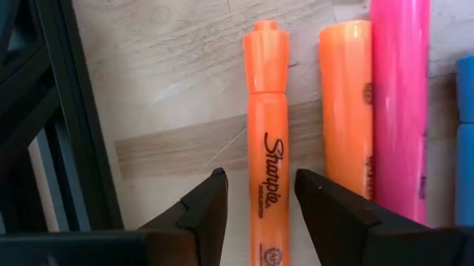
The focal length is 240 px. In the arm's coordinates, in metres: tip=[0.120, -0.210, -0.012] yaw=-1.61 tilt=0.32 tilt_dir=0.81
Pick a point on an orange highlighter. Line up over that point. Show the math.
Orange highlighter: pixel (267, 140)
Spot straight below the gripper: (261, 177)
Offset right in the image ≈ 0.004 m
Offset up in the image ≈ 0.019 m
Image right, in the arm's axes = (cos(yaw), sin(yaw)) = (cos(-1.61), sin(-1.61)) = (-0.039, -0.999)
Image up, in the arm's axes = (-sin(yaw), cos(yaw)) = (0.999, -0.039)
Move = offset right × image right + offset up × image up = 0.004 × (-0.039, -0.999) + 0.019 × (0.999, -0.039) = (0.019, -0.005) m
Goal = tip + move = (0.120, -0.210) + (0.019, -0.005) = (0.139, -0.215) m
Length of the move = √(0.019² + (-0.005)²) = 0.01965 m
Lined up before the move (within 0.02 m)? 0.01965 < 0.02, so yes
